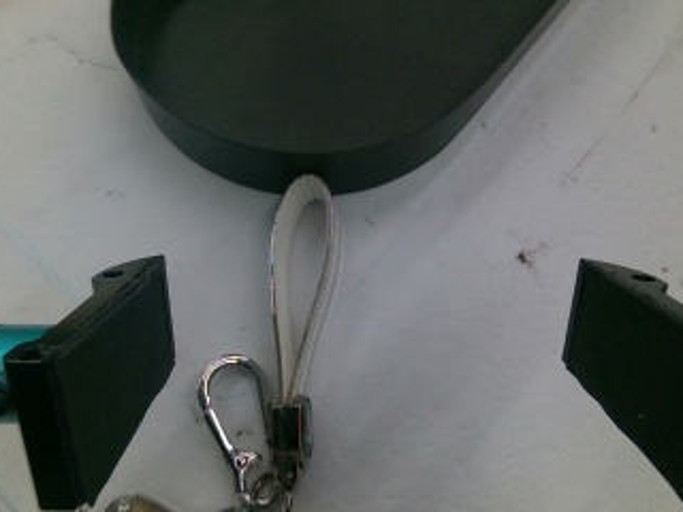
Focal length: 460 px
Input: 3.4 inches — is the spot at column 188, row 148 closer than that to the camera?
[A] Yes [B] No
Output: [B] No
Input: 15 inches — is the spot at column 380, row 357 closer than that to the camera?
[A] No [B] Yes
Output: [B] Yes
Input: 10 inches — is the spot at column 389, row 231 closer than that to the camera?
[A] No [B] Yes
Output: [B] Yes
